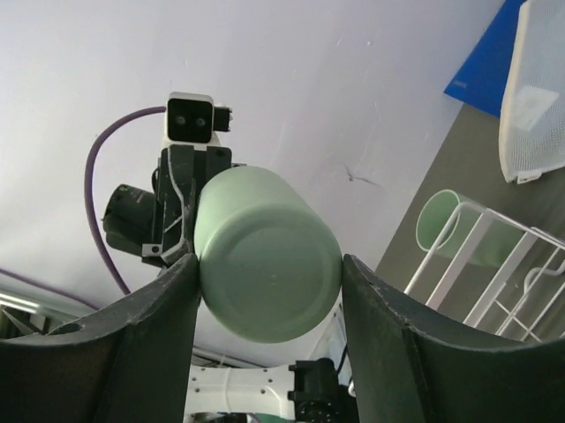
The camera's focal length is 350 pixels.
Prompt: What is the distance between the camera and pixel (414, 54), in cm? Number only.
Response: 66

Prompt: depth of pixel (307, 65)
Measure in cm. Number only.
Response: 67

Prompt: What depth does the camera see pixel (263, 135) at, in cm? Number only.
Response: 71

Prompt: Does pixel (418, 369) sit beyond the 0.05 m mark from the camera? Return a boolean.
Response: True

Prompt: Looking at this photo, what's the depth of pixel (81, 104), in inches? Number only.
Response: 27

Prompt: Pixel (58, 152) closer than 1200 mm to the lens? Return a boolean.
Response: True

